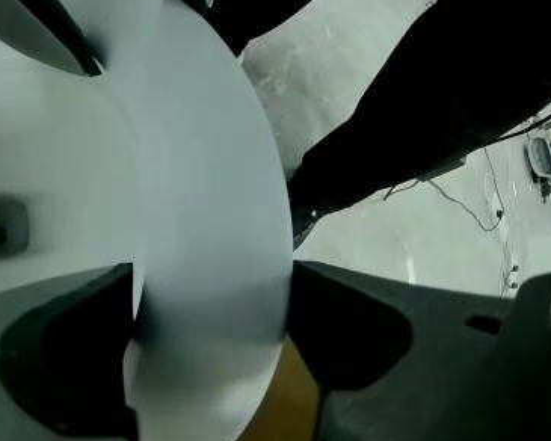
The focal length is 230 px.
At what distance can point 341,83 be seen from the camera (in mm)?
618

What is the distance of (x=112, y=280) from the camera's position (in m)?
0.063

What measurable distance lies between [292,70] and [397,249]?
605 millimetres

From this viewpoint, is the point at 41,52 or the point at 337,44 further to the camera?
the point at 337,44

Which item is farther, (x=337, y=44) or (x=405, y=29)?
(x=405, y=29)

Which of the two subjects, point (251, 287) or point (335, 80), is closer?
point (251, 287)

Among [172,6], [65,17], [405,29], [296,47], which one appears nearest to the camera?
[65,17]

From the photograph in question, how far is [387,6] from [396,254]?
108.6 cm

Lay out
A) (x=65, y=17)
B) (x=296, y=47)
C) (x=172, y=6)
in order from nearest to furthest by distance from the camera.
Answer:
(x=65, y=17) → (x=172, y=6) → (x=296, y=47)

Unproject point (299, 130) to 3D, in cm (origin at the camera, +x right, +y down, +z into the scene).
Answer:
(6.8, -22.0, 55.2)

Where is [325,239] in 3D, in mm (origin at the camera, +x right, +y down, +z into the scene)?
(124, 48, 601)

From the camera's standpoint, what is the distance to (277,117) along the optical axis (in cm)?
52.7

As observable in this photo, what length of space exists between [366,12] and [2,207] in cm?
129.4

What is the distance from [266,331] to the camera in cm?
7.7

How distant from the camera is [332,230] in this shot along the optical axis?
611 mm

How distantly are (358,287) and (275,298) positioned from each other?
0.027 metres

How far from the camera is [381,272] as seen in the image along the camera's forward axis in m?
0.673

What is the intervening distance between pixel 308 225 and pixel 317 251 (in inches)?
3.95

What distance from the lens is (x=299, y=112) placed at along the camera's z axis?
0.554 m

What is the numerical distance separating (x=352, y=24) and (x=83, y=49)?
0.973 metres

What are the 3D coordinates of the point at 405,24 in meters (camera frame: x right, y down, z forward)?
(0.696, -0.852, 0.816)

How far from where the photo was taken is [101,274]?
0.210 ft

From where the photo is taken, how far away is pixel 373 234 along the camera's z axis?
0.665 m
